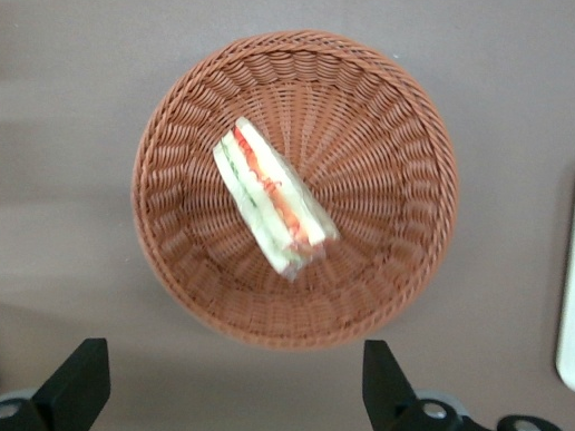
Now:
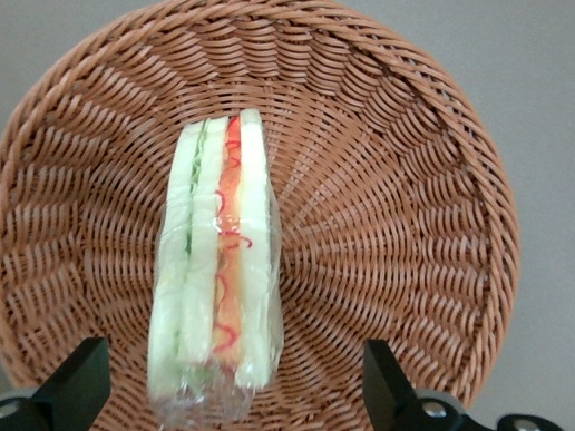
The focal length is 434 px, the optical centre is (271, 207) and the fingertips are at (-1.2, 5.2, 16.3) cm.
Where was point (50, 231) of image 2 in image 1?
[184, 250]
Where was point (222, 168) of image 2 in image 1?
[245, 157]
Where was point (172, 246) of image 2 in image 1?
[246, 208]
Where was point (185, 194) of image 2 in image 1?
[235, 181]
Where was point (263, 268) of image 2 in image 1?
[293, 190]
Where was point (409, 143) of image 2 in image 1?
[369, 96]
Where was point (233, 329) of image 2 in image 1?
[295, 223]
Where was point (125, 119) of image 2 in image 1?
[181, 167]
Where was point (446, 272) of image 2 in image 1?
[416, 164]
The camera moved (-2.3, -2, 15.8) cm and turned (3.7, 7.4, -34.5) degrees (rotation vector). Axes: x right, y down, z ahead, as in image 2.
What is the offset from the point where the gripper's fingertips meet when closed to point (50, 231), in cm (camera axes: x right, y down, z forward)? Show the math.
In image 1: (184, 250)
Lens distortion: small
With the camera's turn undone = (184, 250) rotated by (-3.7, -7.4, 34.5) degrees = (109, 203)
Shift in x = 109 - 50 = 59 px
Pixels from centre = 109 - 271 = -162 px
Depth = (focal length * move right - pixels from centre * move ahead) / shift = (434 * (-2.3) - (-162) * 15.8) / 59 = (-998.2 - (-2559.6)) / 59 = 1561.4 / 59 = 26.5 cm
Right of the camera ~ -13.7 cm
Down from the camera ~ 1.5 cm
Offset = (right, down, depth) - fingertips = (-13.7, 1.5, 26.5) - (-1.2, 5.2, 16.3) = (-12.5, -3.7, 10.2) cm
Between the fingers? no
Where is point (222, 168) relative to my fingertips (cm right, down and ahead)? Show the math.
In image 1: (245, 157)
Lens distortion: small
With the camera's turn undone = (245, 157) rotated by (-3.7, -7.4, 34.5) degrees = (217, 161)
Shift in y = 161 - 168 = -7 px, too small to triangulate
Depth by eye ~ 20.0 cm
Right of the camera = (x - centre x) * depth / focal length = (222 - 271) * 20.0 / 434 = -2.3 cm
Down from the camera = (y - centre y) * depth / focal length = (168 - 207) * 20.0 / 434 = -1.8 cm
Offset = (right, down, depth) - fingertips = (-2.3, -1.8, 20.0) - (-1.2, 5.2, 16.3) = (-1.1, -7.0, 3.7) cm
Between the fingers? no
